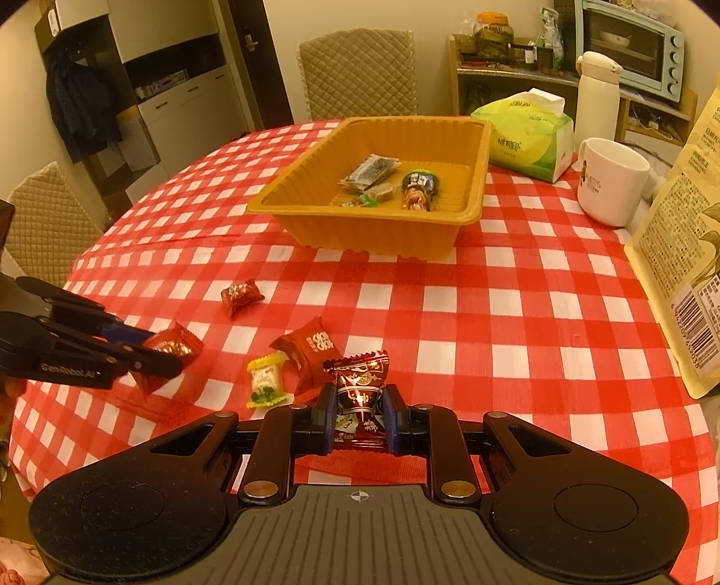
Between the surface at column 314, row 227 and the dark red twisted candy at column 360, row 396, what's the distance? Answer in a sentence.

It's about 21.3 cm.

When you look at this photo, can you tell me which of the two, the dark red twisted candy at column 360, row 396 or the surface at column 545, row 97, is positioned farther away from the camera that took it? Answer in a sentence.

The surface at column 545, row 97 sits farther back.

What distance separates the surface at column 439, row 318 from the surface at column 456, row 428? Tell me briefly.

Just about 18.5 cm.

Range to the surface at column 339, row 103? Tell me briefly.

Around 110.2 cm.

